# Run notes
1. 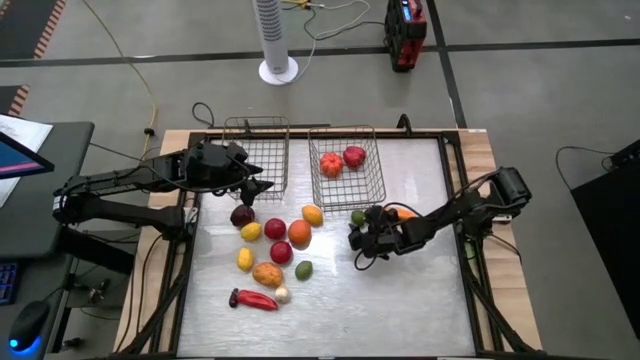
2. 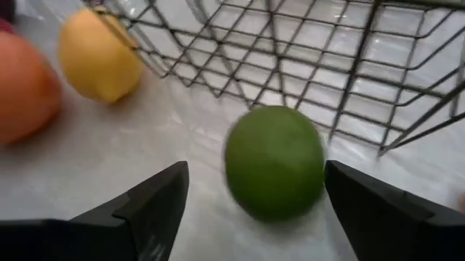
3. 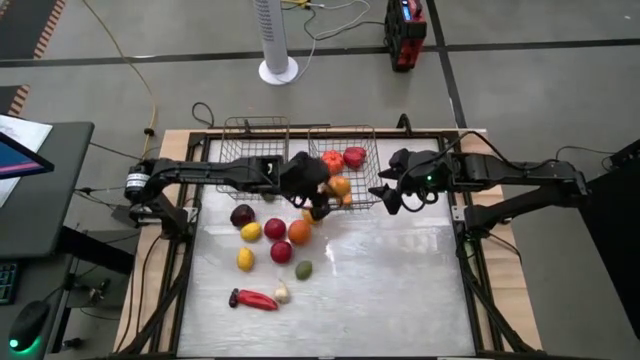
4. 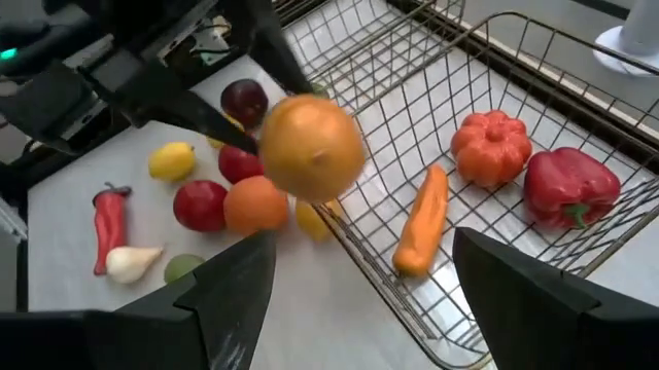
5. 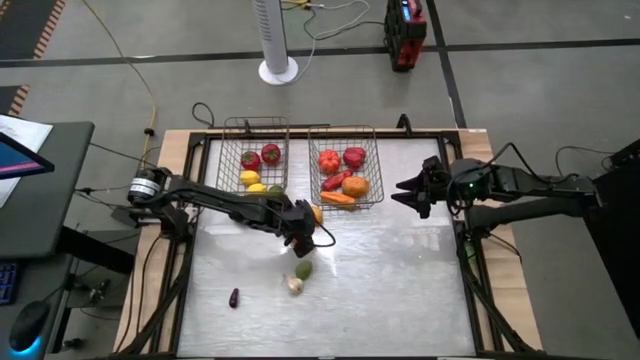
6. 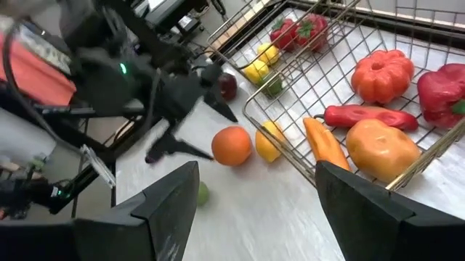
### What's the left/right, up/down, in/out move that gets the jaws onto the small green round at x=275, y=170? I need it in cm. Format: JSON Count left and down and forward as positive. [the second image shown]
{"left_cm": -0.6, "down_cm": -0.5, "forward_cm": -0.9}

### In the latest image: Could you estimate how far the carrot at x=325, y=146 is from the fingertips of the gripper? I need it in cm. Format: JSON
{"answer_cm": 26.4}

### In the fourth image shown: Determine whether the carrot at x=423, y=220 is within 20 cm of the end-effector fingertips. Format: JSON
{"answer": false}

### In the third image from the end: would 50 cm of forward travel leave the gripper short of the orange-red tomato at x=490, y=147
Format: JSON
{"answer": false}

